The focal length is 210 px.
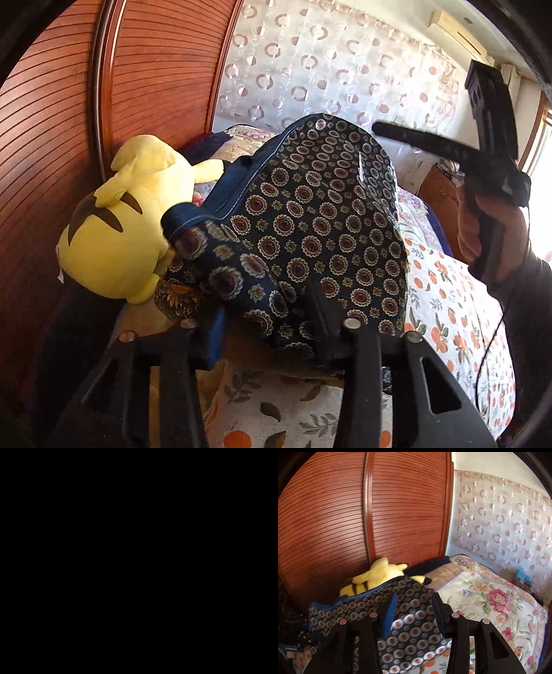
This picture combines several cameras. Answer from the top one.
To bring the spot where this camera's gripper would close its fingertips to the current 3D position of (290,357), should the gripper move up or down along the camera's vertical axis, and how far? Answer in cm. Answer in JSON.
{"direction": "down", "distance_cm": 3.5}

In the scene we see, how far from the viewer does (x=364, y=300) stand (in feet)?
0.413

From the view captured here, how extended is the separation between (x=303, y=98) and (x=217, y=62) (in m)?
1.045

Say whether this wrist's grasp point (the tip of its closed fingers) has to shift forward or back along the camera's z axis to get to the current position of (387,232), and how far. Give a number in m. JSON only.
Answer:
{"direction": "forward", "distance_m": 0.032}

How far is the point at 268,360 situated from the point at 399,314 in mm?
94

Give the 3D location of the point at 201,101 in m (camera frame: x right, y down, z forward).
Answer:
(-0.298, -0.566, 0.756)

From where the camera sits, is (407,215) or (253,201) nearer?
(253,201)

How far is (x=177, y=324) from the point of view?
0.075 m

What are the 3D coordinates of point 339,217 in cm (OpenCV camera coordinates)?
(5.4, -1.1, 16.0)

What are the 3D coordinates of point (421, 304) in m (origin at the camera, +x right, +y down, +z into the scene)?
(0.203, 0.098, 0.222)

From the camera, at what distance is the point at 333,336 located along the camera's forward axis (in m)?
0.071

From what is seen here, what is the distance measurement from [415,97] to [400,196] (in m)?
1.064

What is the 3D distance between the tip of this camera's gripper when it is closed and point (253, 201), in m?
0.058

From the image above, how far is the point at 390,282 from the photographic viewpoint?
0.137 m

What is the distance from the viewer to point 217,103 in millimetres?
1625

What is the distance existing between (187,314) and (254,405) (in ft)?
0.279

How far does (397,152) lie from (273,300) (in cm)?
207.0

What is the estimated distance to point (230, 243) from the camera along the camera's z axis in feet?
0.341

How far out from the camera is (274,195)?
15.1 cm

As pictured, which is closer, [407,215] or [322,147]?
[322,147]

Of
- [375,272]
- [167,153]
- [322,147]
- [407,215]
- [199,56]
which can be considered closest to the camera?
[375,272]

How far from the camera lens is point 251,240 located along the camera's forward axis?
0.424 feet

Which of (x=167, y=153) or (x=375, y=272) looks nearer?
(x=375, y=272)

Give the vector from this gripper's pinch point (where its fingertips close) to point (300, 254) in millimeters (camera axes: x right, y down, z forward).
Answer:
(19, -20, 5)

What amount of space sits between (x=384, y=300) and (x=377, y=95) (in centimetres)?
192.5

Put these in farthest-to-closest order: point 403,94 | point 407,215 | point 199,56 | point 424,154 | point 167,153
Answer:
1. point 424,154
2. point 403,94
3. point 407,215
4. point 199,56
5. point 167,153

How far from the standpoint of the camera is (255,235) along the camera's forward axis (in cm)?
13.2
